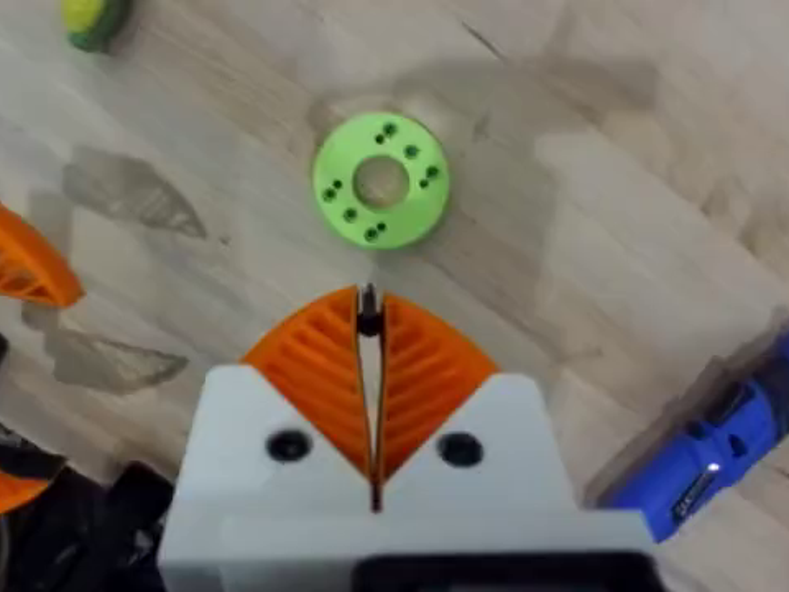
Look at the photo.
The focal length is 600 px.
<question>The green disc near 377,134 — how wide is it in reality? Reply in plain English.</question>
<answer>Looks like 0.090 m.</answer>
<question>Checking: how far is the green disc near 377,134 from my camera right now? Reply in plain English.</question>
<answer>It's 0.382 m away.</answer>
